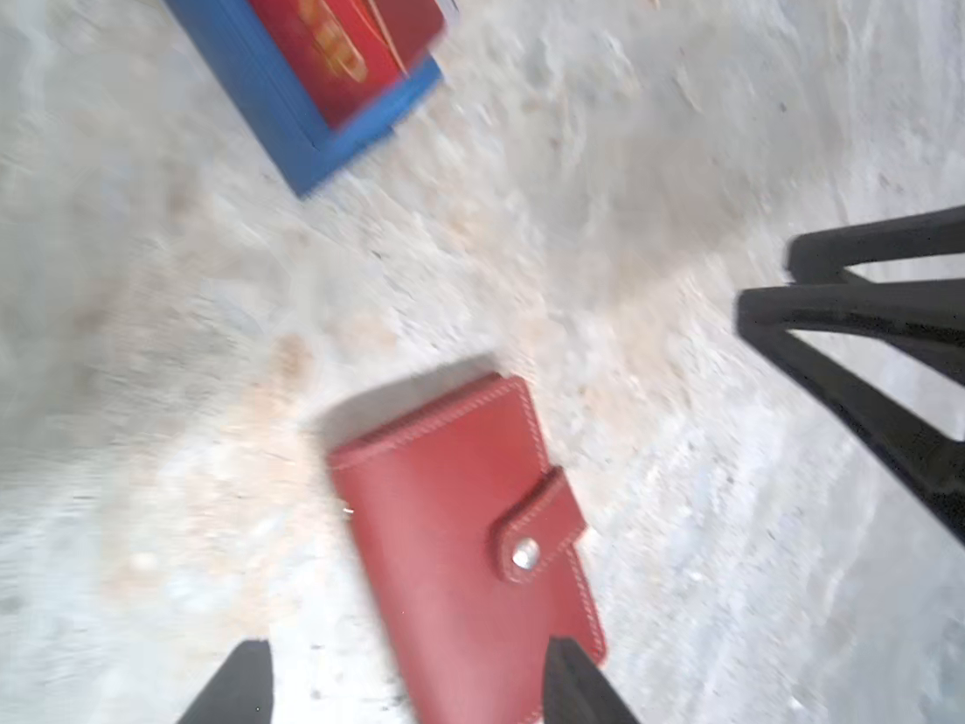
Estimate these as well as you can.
The red card holder at column 468, row 526 measures 7.5 centimetres across.
The true length of the red card holder at column 468, row 526, not its pixel size, is 11.3 centimetres.
From where the picture was taken, the red card holder at column 468, row 526 is about 20.0 centimetres away.
